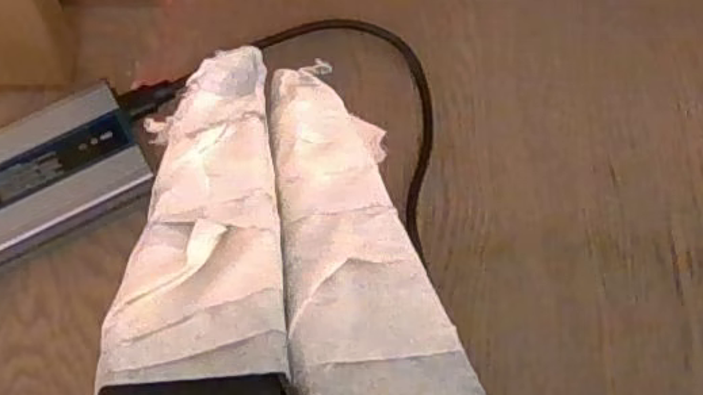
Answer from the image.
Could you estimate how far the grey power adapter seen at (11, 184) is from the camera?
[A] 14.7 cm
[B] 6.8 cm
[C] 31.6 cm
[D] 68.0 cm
[D] 68.0 cm

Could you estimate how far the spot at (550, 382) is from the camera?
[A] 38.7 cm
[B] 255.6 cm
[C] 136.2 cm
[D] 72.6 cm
[D] 72.6 cm

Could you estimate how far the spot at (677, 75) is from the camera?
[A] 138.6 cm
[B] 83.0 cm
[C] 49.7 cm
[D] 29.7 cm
[B] 83.0 cm

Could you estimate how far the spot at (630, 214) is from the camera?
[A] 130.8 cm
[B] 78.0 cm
[B] 78.0 cm

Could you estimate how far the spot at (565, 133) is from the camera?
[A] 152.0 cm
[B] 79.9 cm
[B] 79.9 cm

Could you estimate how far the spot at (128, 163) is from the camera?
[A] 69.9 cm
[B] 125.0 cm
[A] 69.9 cm

